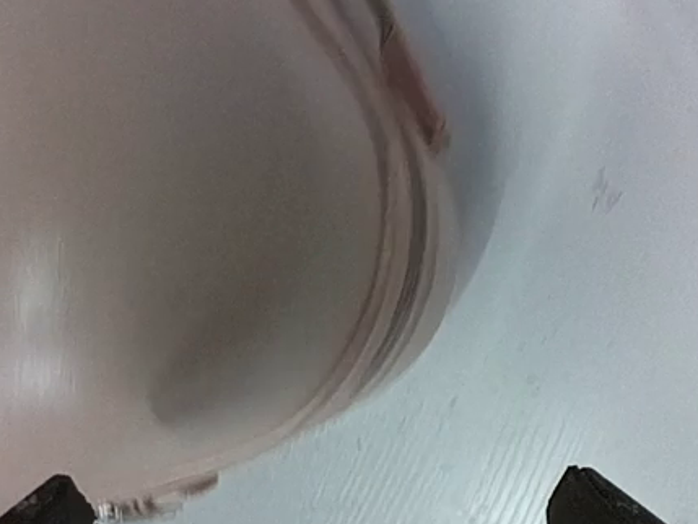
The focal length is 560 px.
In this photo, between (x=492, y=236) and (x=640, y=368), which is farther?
(x=492, y=236)

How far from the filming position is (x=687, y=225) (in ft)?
0.791

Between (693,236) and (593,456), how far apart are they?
0.118 metres

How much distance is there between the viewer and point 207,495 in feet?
1.110

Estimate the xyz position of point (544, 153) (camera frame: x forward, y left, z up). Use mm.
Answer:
(275, -102, 55)

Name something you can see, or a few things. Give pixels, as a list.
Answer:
- side handle (365, 18)

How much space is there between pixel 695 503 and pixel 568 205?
0.165 m

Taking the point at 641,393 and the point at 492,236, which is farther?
the point at 492,236

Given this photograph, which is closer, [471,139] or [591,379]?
[591,379]

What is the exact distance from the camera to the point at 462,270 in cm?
28.8

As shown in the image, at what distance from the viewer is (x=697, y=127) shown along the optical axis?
242 mm

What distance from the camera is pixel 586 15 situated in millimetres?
270

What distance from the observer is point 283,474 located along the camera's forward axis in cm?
31.8

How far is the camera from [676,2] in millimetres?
249

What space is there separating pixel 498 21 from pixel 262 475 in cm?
30.2

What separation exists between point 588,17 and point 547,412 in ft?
0.693

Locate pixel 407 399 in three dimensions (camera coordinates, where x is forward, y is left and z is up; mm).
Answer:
(292, -31, -73)

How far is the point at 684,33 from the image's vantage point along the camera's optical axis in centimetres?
24.7
